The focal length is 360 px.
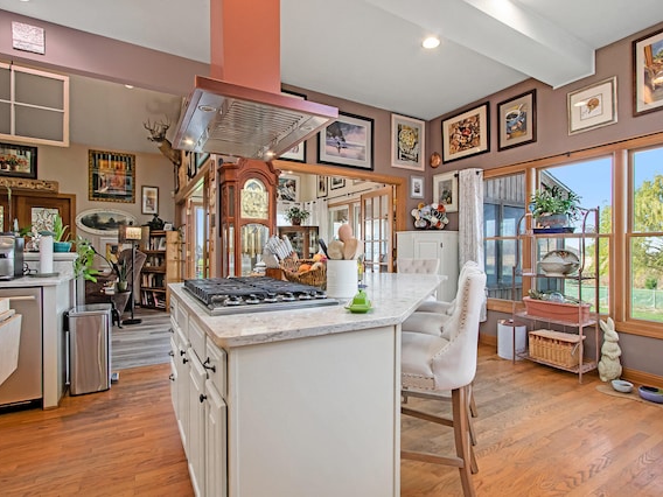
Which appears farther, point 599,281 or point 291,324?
point 599,281

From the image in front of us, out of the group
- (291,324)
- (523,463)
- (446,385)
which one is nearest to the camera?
(291,324)

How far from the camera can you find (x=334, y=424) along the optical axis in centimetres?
118

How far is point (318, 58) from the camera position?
11.3ft

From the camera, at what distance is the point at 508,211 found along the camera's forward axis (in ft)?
13.9

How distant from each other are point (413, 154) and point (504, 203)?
139cm

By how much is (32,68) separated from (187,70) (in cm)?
139

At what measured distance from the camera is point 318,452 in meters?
1.16

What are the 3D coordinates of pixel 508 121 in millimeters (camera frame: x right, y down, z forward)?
(2034, -1453, 4007)

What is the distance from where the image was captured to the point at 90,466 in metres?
1.94

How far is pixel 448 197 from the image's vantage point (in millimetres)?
4720

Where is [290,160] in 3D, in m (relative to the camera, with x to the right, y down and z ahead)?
(-0.46, -1.01, 4.09)

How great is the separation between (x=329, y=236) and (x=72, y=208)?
475cm

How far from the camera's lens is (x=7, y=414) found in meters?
2.55

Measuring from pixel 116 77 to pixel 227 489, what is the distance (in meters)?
3.47

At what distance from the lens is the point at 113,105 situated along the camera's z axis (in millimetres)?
5975

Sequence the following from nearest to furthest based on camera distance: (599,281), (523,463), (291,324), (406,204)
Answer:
(291,324), (523,463), (599,281), (406,204)

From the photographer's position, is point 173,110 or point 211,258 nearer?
point 211,258

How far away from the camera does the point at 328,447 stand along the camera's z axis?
118 cm

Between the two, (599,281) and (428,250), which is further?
(428,250)

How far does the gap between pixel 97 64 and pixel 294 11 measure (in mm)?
1780

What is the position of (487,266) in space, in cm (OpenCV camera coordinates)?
(198, 23, 443)

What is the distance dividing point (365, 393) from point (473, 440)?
1208 millimetres
